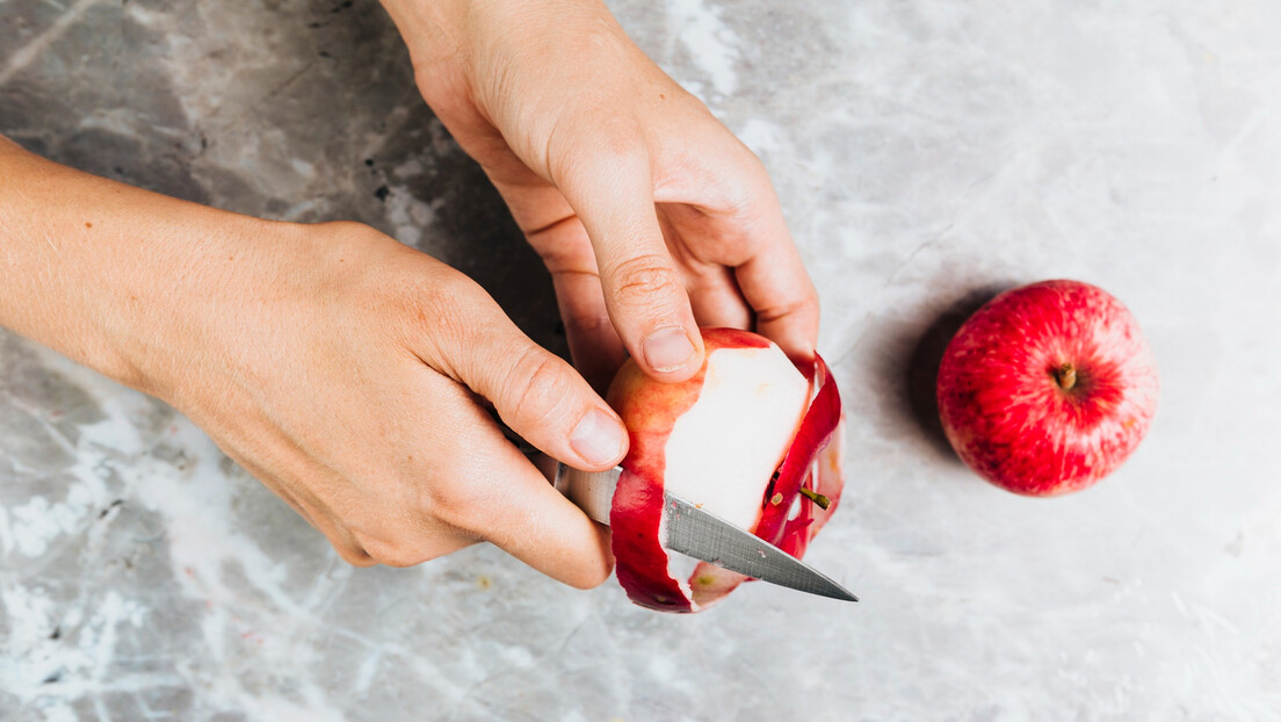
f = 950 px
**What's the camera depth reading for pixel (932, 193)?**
344 millimeters

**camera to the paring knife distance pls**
256 millimeters

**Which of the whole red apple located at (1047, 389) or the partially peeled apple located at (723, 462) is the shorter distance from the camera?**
the partially peeled apple

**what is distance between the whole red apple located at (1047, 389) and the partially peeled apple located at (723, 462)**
117 millimeters

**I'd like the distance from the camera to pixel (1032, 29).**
344 millimeters

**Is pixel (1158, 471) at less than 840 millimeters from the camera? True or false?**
true

